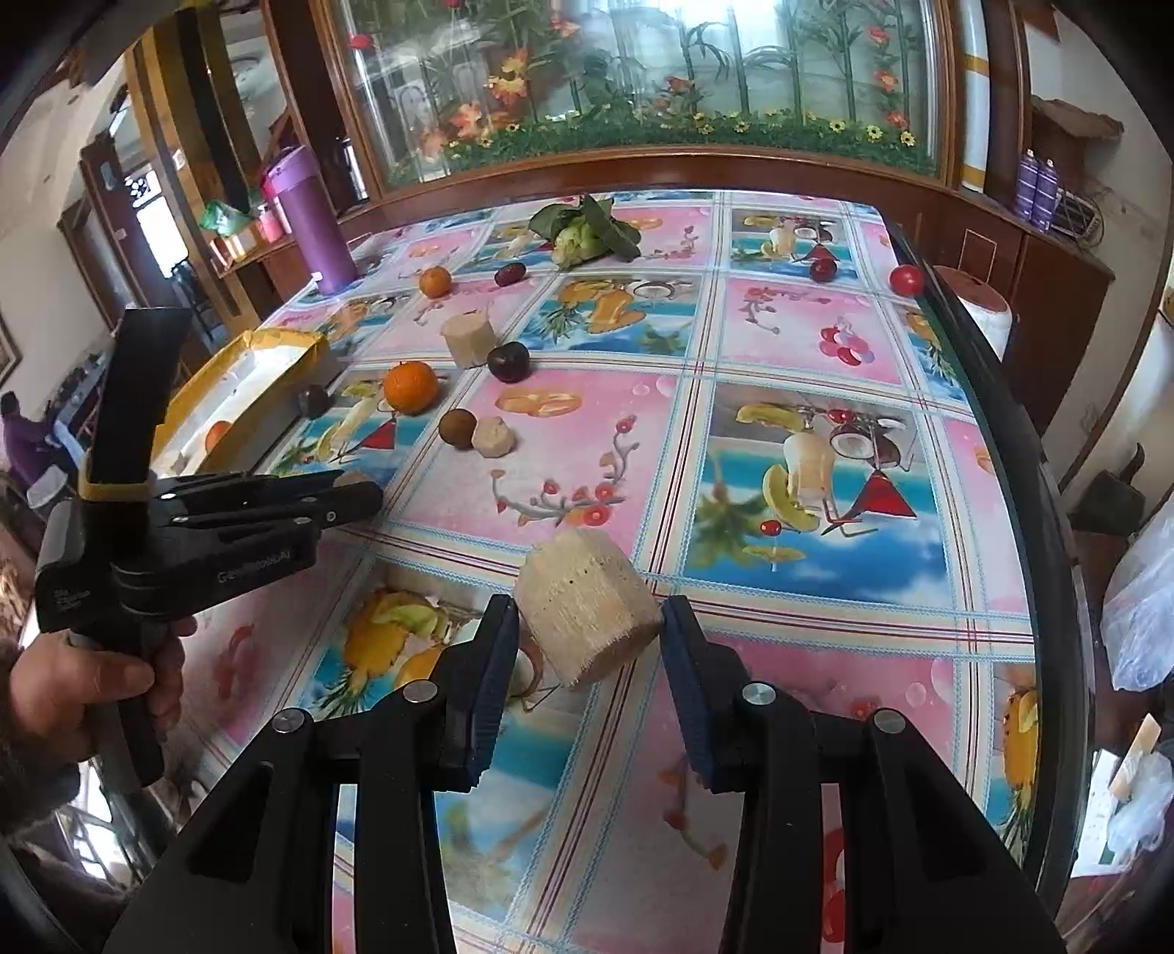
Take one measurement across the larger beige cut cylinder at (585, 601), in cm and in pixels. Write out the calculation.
Real span ≈ 3.1 cm
Endpoints: (533, 636), (634, 569)
Apparent span = sqrt((634 - 533)^2 + (636 - 569)^2) = 121 px
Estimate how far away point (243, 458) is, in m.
0.264
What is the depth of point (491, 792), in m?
0.130
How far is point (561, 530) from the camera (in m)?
0.201
